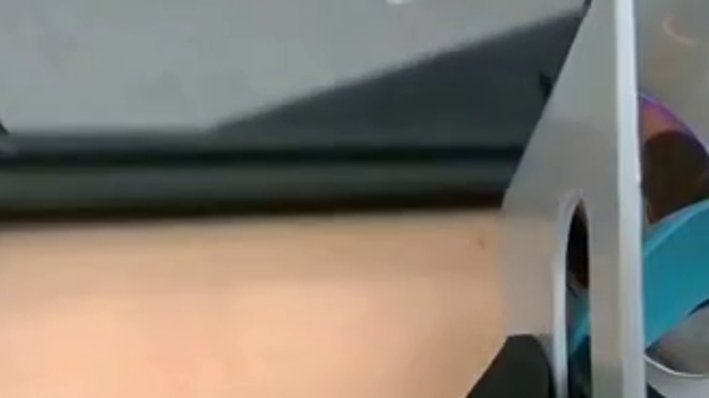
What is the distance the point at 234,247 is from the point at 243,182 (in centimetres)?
2.0

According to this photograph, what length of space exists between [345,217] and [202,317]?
0.170 ft

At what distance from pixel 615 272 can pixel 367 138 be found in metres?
0.150

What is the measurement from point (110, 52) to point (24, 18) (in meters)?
0.157

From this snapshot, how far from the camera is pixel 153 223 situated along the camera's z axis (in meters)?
0.215

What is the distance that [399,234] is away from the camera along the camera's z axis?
0.722ft

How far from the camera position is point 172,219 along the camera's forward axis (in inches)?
8.52

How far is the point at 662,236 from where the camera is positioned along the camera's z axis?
12.7 cm

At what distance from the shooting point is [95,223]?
214 mm

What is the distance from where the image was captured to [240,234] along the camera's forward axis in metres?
0.216

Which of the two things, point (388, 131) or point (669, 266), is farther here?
point (388, 131)

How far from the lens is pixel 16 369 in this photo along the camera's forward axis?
7.60 inches

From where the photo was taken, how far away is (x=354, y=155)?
21.5 cm

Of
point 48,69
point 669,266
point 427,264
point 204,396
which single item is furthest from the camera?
point 48,69

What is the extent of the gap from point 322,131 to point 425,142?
32 mm

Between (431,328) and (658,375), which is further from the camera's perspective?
(431,328)

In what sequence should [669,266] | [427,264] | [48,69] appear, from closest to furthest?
1. [669,266]
2. [427,264]
3. [48,69]

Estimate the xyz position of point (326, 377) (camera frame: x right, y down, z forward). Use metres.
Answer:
(-0.007, 0.050, 0.197)

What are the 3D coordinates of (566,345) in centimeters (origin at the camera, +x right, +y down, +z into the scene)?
(2.9, 2.0, 8.9)

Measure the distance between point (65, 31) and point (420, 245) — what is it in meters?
1.242

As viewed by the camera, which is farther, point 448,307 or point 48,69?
point 48,69

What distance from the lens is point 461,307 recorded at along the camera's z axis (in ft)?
0.691

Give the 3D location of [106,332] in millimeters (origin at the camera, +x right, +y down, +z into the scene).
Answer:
(-65, 36, 199)
